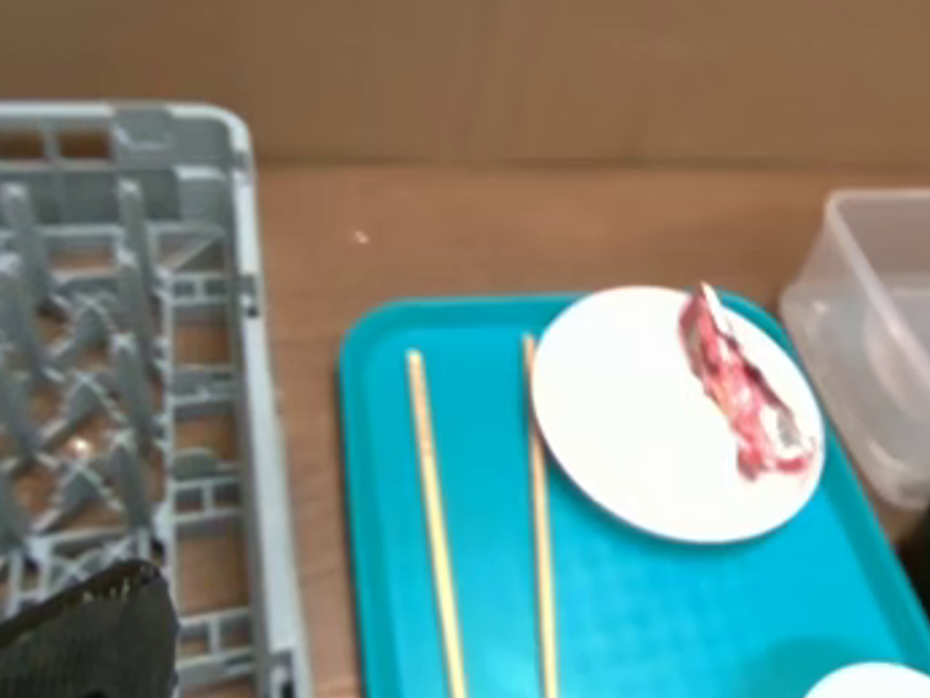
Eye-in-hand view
Measured left/right from the fingertips, the dish rack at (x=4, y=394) sits 278 mm left.
The forward distance from the fingertips along the gripper's pointing direction to the dish rack is 275 mm.
